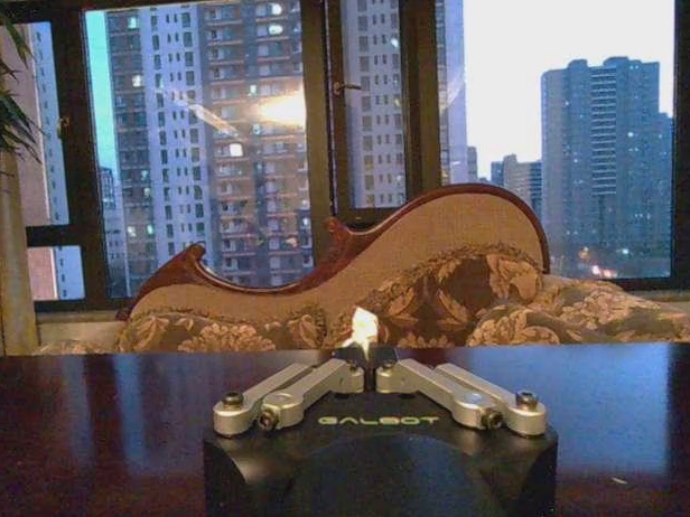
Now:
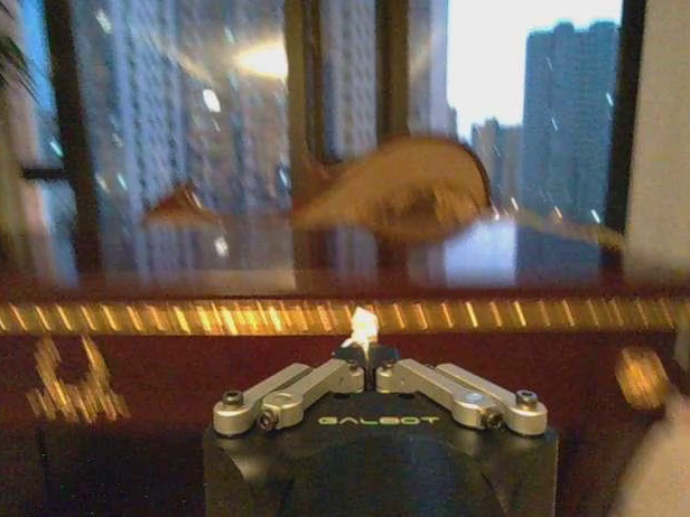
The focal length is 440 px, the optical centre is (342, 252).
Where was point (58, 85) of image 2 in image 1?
[70, 142]
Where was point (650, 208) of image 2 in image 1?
out of view
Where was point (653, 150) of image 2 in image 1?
out of view
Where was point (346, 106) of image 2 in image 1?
[372, 152]
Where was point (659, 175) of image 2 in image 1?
out of view
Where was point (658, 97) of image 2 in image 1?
out of view
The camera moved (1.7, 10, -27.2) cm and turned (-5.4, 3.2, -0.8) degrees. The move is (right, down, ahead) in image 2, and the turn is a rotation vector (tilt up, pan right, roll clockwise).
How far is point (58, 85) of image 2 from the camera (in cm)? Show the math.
Same point in image 1: (70, 142)
Lens distortion: small
Without the rotation = (70, 142) rotated by (5.4, -3.2, 0.8) degrees = (28, 87)
Parallax in x = 28 - 58 = -30 px
Pixels from centre = 28 - 342 = -314 px
Depth = (focal length * move right - pixels from centre * move ahead) / parallax = (440 * 1.7 - (-314) * (-27.2)) / (-30) = (748 - 8540.8) / (-30) = -7792.8 / (-30) = 259.8 cm
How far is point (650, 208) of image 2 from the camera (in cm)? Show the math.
Same point in image 1: out of view, so can't triangulate
Depth ~ 189.6 cm
